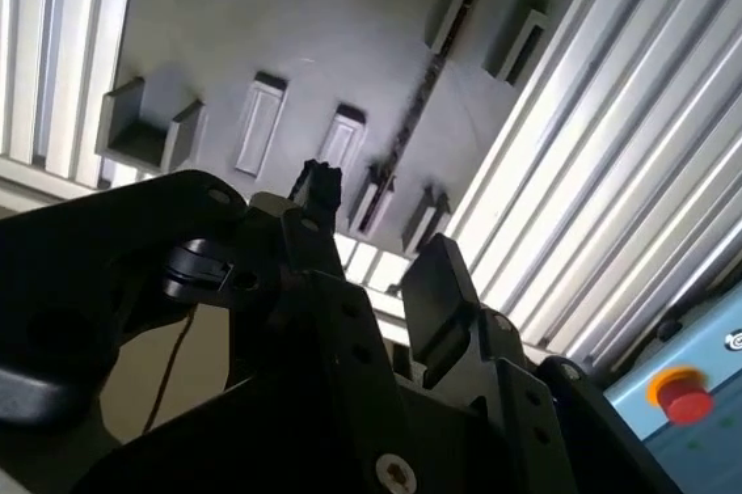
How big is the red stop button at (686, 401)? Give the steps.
True size ≈ 2.9 cm
Edge pixels: (673, 378), (697, 420)
Apparent size = √((697 − 673)² + (420 − 378)²) = 48 px
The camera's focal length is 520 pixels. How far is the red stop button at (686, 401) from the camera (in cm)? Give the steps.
Depth = focal length × true size ÷ apparent size = 520 × 2.9 ÷ 48 = 31.4 cm
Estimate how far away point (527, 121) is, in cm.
29.6
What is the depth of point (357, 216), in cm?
29.9
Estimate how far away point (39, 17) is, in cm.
27.4
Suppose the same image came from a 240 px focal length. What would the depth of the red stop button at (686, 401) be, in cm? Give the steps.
Depth = focal length × true size ÷ apparent size = 240 × 2.9 ÷ 48 = 14.5 cm
